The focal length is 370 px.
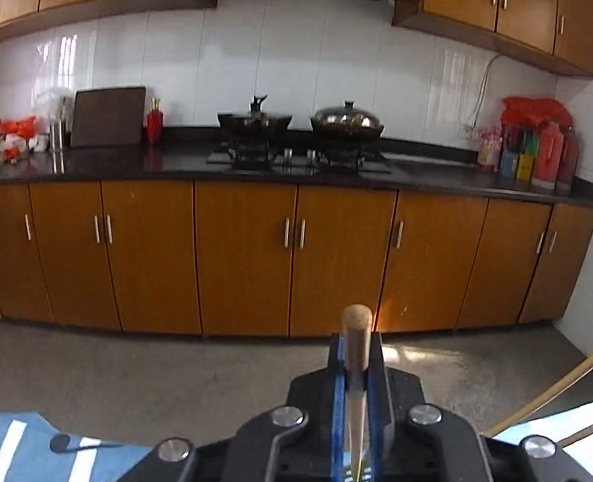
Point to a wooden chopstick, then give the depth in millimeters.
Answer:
(357, 343), 97 millimeters

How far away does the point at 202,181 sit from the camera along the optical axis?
50.43 inches

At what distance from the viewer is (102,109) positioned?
1604 mm

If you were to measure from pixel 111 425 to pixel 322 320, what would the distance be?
97.3 centimetres

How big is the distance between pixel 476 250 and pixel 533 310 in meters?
0.591

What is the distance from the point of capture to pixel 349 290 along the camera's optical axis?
1497 mm

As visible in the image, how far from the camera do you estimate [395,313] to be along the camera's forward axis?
5.130ft

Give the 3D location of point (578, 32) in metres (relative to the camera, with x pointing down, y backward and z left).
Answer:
(-1.129, -1.261, -1.397)

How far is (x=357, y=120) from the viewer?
142.0cm

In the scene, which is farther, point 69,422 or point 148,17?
point 148,17

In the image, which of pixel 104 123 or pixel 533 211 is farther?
pixel 104 123

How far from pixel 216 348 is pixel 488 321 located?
1.315m

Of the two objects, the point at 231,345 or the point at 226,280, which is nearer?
the point at 226,280

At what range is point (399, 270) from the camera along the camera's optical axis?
147.7 cm

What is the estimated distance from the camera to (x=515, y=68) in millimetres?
1692

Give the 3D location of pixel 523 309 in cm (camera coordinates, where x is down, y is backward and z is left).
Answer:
(35.0, -161.7, -115.8)

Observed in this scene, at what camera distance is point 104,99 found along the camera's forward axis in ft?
5.231

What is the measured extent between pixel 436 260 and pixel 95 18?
6.872ft
